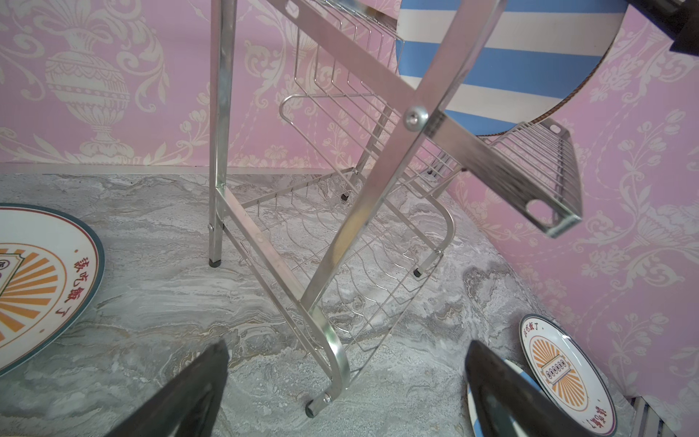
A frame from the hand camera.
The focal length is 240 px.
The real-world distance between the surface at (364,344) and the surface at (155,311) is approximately 28.2 cm.
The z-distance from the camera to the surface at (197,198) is 42.6 cm.
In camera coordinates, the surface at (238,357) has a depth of 30.2 cm.
